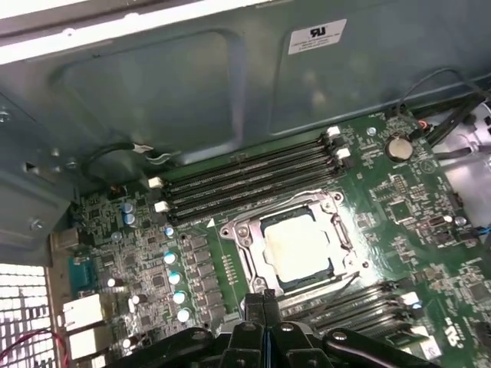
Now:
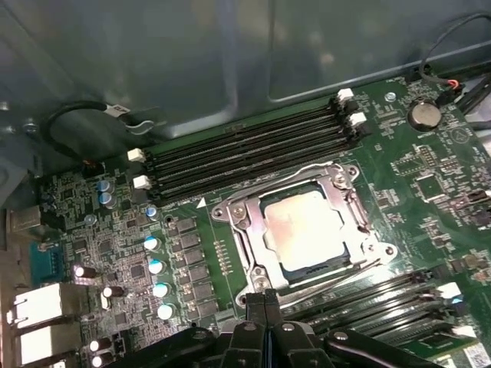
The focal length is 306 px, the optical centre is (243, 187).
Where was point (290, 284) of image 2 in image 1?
[284, 293]
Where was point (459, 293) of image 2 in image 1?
[417, 300]
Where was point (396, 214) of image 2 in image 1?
[372, 234]
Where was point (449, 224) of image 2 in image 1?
[415, 242]
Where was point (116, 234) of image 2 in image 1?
[139, 250]
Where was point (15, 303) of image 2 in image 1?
[64, 310]
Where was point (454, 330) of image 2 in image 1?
[412, 329]
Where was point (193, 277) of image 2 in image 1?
[205, 287]
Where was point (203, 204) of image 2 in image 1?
[212, 224]
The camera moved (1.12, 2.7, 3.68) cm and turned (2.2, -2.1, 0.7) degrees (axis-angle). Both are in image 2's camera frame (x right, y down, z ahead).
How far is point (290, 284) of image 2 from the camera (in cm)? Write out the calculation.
Match in image 1: (284, 293)
Lens distortion: small
With the camera's turn undone = (284, 293) rotated by (-2.2, 2.1, -0.7) degrees = (298, 306)
Disparity in y = 306 − 284 = 22 px
Pixels from centre = 306 − 187 = 119 px
Depth = (focal length × move down − pixels from centre × move ahead) / disparity = (306 × 2.7 − 119 × 3.68) / 22 = (826.2 − 437.92) / 22 = 388.28 / 22 = 17.6 cm
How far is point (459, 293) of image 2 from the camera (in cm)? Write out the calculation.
Match in image 1: (417, 300)
Lens distortion: small
With the camera's turn undone = (417, 300) rotated by (-2.2, 2.1, -0.7) degrees = (436, 314)
Disparity in x = 436 − 459 = -23 px
Pixels from centre = 436 − 243 = 193 px
Depth = (focal length × move right − pixels from centre × move ahead) / disparity = (306 × 1.12 − 193 × 3.68) / (-23) = (342.72 − 710.24) / (-23) = -367.52 / (-23) = 16.0 cm
